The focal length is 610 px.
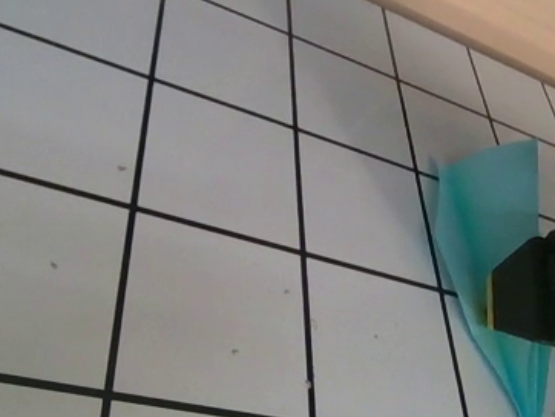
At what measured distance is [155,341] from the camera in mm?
272

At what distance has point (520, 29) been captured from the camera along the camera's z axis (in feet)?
2.07

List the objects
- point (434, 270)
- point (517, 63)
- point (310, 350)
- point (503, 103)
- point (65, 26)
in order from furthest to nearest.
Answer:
point (517, 63) > point (503, 103) > point (434, 270) > point (65, 26) > point (310, 350)

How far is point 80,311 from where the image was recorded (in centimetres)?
26.3

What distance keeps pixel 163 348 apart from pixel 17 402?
0.218 ft

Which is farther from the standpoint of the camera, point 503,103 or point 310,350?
point 503,103

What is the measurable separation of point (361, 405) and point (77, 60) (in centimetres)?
24.8

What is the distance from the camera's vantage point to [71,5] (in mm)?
375

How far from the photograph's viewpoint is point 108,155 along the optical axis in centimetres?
32.1

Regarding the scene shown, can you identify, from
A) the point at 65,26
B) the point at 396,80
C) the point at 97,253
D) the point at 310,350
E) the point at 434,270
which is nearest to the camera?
the point at 97,253

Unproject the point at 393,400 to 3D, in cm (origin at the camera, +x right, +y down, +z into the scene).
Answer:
(6.1, 10.2, 31.6)

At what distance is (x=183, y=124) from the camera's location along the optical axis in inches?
14.20

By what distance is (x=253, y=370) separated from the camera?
11.30 inches

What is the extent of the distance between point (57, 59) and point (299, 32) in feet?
0.66

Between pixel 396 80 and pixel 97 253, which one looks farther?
pixel 396 80

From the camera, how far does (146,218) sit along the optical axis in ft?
1.01

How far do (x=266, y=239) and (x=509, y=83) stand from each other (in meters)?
0.38

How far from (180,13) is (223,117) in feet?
0.31

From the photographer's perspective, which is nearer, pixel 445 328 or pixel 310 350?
pixel 310 350

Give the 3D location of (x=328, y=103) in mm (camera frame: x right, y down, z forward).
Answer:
(36, -75, 442)

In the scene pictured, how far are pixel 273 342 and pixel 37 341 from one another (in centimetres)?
11.3

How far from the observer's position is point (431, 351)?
349 millimetres

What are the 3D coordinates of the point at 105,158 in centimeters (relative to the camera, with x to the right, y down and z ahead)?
(-9.1, -2.6, 31.9)
